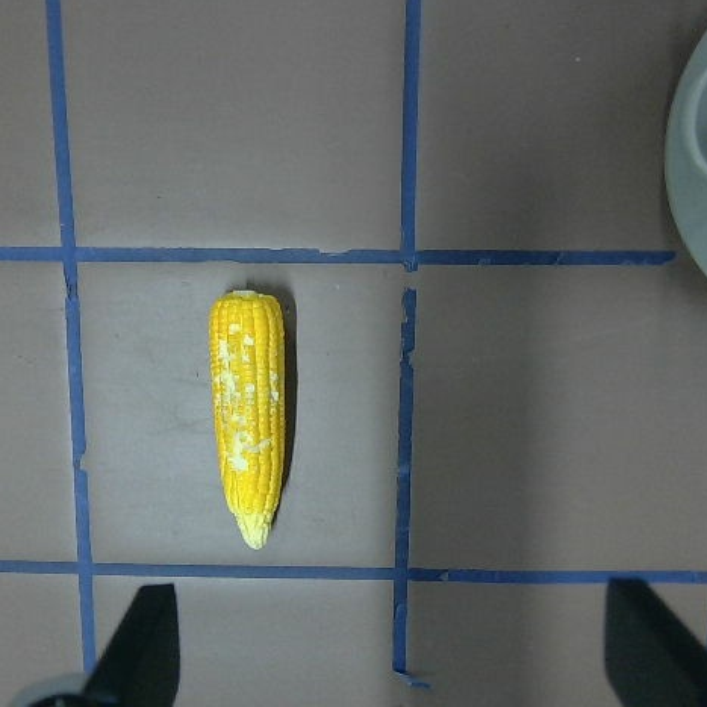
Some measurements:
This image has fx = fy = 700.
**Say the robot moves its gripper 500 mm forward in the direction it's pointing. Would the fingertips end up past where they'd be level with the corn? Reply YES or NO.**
YES.

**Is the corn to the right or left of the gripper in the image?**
Left.

